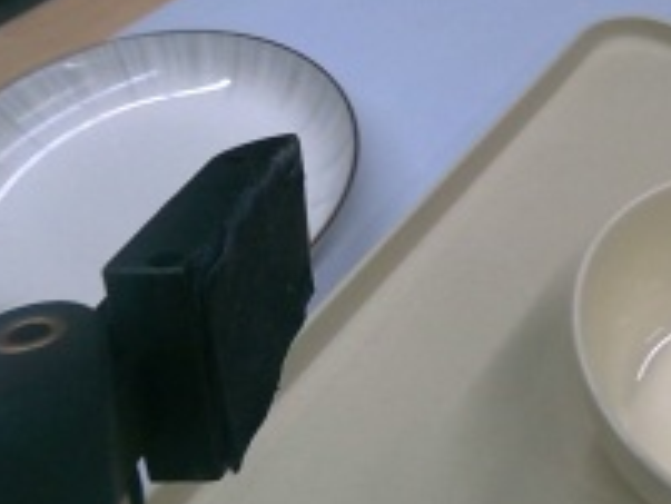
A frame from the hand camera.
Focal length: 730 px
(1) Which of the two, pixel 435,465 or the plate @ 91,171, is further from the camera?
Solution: The plate @ 91,171.
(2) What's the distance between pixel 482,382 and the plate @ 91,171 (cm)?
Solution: Approximately 20.6 centimeters.
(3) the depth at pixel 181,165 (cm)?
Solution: Approximately 35.3 centimeters.
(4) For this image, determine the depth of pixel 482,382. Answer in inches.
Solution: Approximately 10.2 inches.
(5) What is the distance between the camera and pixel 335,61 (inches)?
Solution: Approximately 15.5 inches.
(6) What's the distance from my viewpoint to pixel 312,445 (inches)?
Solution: Approximately 10.1 inches.
